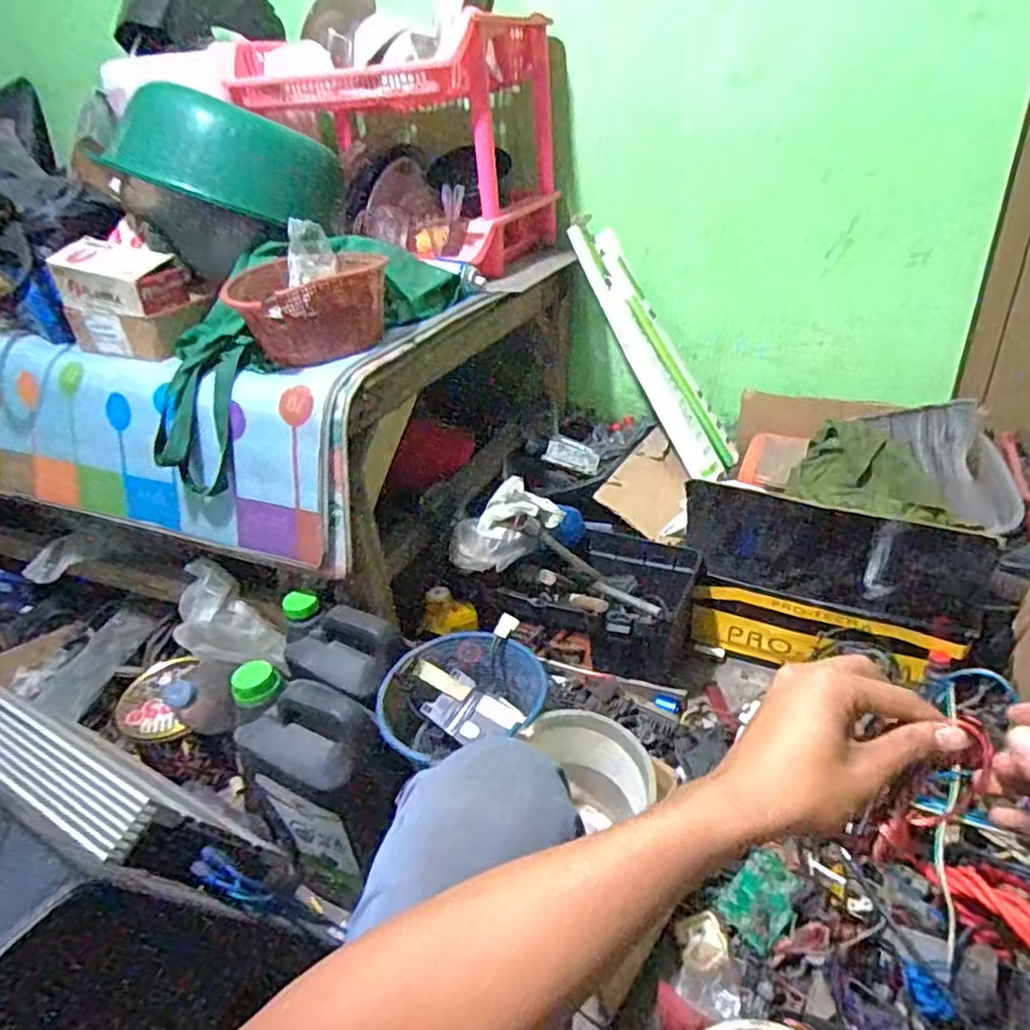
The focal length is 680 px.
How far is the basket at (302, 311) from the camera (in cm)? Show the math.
Opposite edges: (219, 298), (385, 284)
Actual size ≈ 22.4 cm
Size in pixels = sqrt((385 - 219)^2 + (298 - 284)^2) = 167 px
Depth = focal length * actual size / size in pixels = 680 * 22.4 / 167 = 91.2 cm
